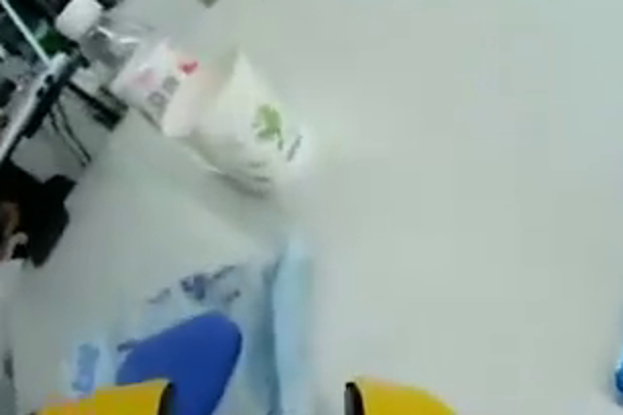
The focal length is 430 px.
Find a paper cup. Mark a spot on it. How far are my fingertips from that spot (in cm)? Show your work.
Where the fingertips would meet: pixel (286, 365), depth ≈ 12.8 cm
Paper cup: pixel (222, 110), depth ≈ 23.5 cm
Forward = object depth - fingertip depth = 23.5 - 12.8 = 10.7 cm
Right of the fingertips ≈ -2.7 cm
Down from the fingertips ≈ -9.9 cm
Total distance = sqrt(forward^2 + right^2 + down^2) = sqrt(10.7^2 + (-2.7)^2 + (-9.9)^2) = 14.8 cm
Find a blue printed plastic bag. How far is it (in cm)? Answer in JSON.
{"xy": [222, 334], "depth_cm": 22.7}
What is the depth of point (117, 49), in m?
0.272
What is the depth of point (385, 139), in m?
0.243
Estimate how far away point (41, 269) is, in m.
0.583
